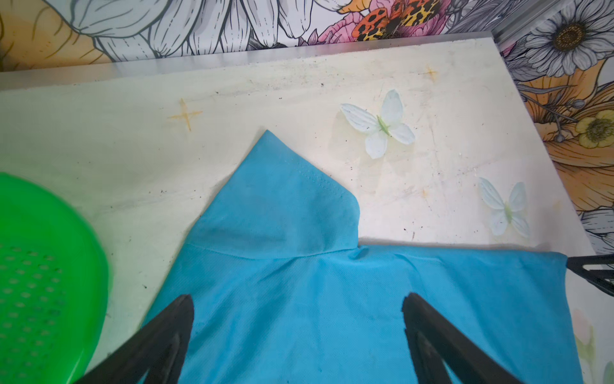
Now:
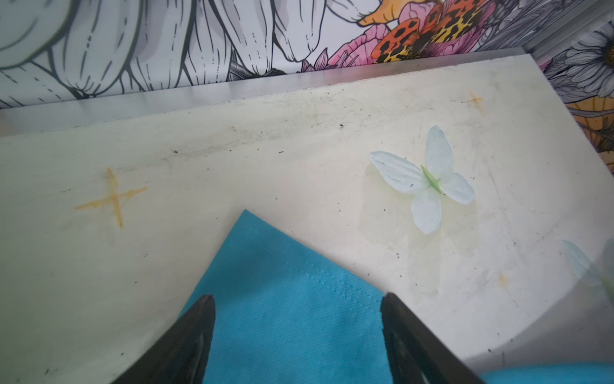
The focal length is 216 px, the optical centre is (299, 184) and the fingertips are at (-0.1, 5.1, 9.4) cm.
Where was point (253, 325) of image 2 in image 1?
[268, 190]
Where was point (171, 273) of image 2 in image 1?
[218, 157]
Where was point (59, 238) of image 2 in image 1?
[160, 132]
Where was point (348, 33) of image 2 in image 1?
[331, 18]
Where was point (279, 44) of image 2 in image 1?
[282, 25]
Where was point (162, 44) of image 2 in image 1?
[209, 25]
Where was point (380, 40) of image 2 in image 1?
[357, 23]
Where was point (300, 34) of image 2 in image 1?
[296, 19]
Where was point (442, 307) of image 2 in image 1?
[376, 201]
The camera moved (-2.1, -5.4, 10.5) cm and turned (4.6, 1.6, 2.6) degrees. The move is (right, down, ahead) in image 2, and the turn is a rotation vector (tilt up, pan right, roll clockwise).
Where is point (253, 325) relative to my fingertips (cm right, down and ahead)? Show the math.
Same point in image 1: (268, 190)
Lens distortion: small
With the camera's turn undone = (268, 190) rotated by (-4.6, -1.6, -2.6) degrees = (262, 209)
Shift in y = 209 - 325 = -116 px
Pixels from centre = 209 - 184 = 25 px
Depth = (focal length * move down - pixels from centre * move ahead) / shift = (216 * (-5.4) - 25 * 10.5) / (-116) = (-1166.4 - 262.5) / (-116) = -1428.9 / (-116) = 12.3 cm
Right of the camera: about -2.6 cm
Down from the camera: about 7.5 cm
Offset = (right, down, depth) - fingertips = (-2.6, 7.5, 12.3) - (-0.1, 5.1, 9.4) = (-2.5, 2.4, 2.9) cm
Is that point where the fingertips would close? no
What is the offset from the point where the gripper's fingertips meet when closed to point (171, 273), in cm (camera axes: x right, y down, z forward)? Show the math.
Same point in image 1: (218, 157)
Lens distortion: small, but non-square pixels can throw off triangulation
Depth: about 12.8 cm
Right of the camera: about -7.6 cm
Down from the camera: about 4.9 cm
Offset = (right, down, depth) - fingertips = (-7.6, 4.9, 12.8) - (-0.1, 5.1, 9.4) = (-7.5, -0.2, 3.4) cm
Is that point where the fingertips would close? no
